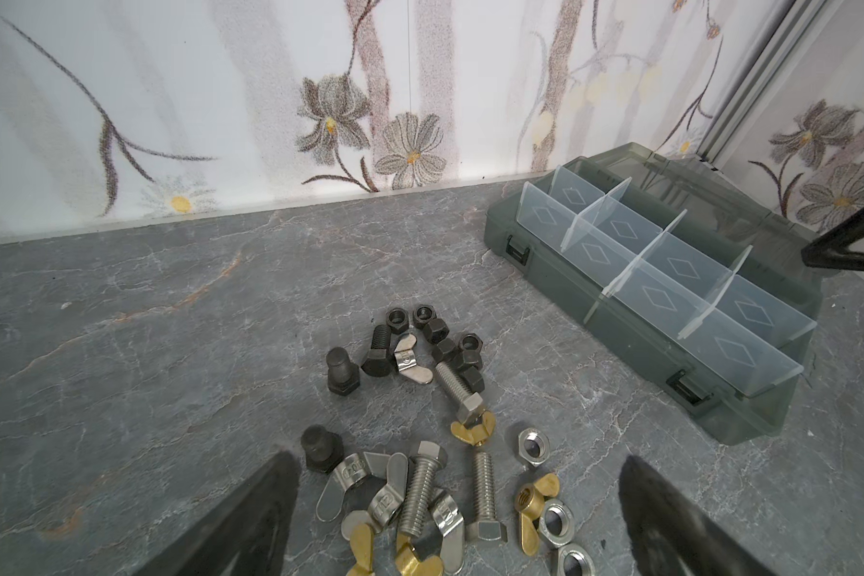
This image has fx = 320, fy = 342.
Give the lateral move that would center the gripper on the dark grey organizer box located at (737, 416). Use cm. Format: JSON Positive means right.
Answer: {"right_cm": 21.2}
To line the hand up with the brass wing nut located at (535, 493), how far left or right, and how far up or down, in cm? Format: JSON Positive means right and up.
Answer: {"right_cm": 5.4, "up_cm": -12.8}
Do we move right or left to line up with the silver nut located at (532, 438)? Format: JSON
Answer: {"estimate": "right"}
In the direction the fingers point, how far is the silver nut located at (532, 438) ahead of the jaws, in cm? Format: JSON
Answer: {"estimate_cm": 11.2}
How far to the left or right of where the gripper is pointing is the black bolt located at (378, 363), in cm? Format: JSON Positive means right.
Answer: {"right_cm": -6.2}
Estimate how much forward motion is left before the fingertips come level with the black bolt located at (378, 363). Use cm. Format: JSON
Answer: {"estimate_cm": 14.6}
After a 30 centimetres push forward along its pointing axis, is the end effector still shy of the dark grey organizer box? Format: JSON
Answer: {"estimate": false}
